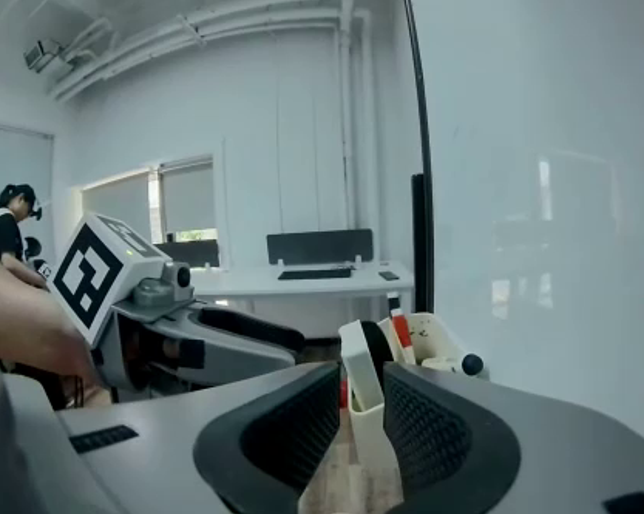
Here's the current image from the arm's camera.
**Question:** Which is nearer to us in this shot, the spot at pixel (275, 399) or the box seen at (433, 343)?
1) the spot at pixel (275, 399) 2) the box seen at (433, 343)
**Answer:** 1)

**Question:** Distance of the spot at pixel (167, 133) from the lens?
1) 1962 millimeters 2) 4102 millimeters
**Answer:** 1)

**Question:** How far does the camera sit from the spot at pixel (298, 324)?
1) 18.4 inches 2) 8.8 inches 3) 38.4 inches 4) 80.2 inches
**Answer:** 4)

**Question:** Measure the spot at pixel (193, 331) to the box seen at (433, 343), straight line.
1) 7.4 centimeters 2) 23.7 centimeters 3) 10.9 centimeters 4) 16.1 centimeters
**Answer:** 2)

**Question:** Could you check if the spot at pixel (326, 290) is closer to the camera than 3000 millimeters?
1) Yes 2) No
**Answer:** 1)

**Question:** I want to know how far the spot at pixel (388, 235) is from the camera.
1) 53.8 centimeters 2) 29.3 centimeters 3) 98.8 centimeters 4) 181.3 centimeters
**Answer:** 4)

